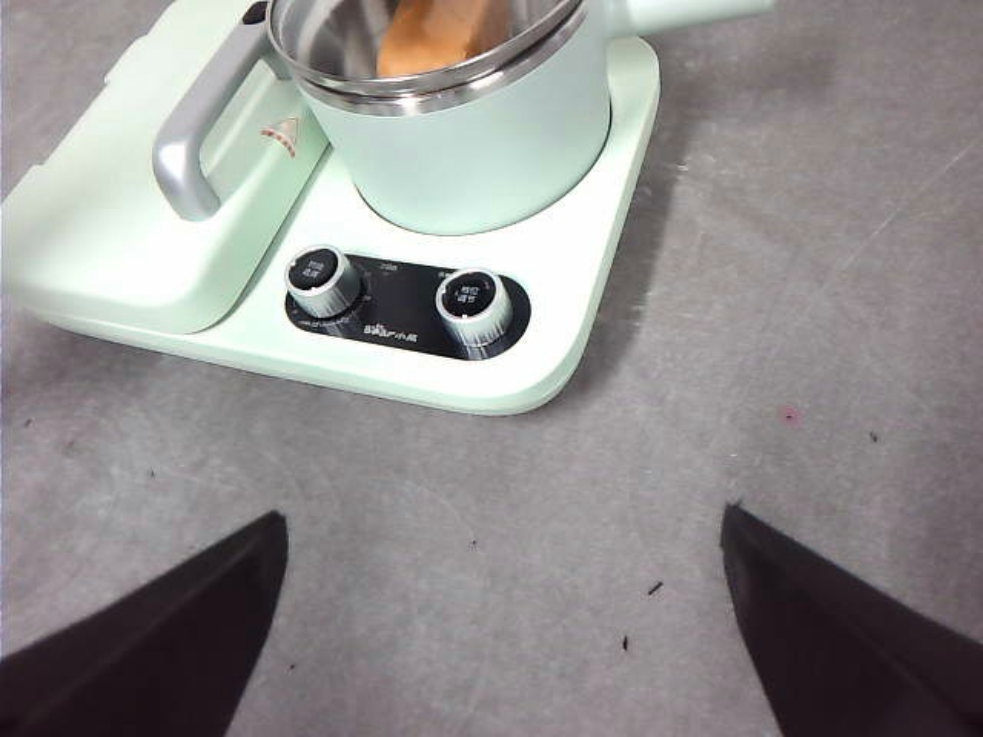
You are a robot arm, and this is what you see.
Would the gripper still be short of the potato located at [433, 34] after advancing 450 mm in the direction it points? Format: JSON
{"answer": false}

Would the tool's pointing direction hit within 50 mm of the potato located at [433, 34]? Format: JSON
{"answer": false}

